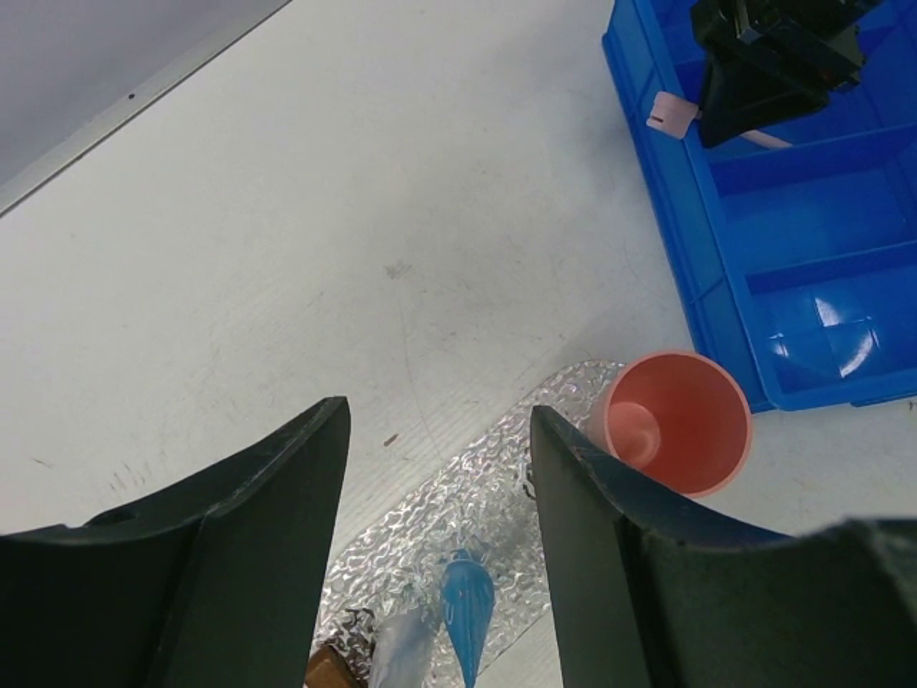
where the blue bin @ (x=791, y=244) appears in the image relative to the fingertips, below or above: above
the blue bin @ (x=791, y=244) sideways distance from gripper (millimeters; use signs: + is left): -260
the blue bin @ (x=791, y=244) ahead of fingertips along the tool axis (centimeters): 26
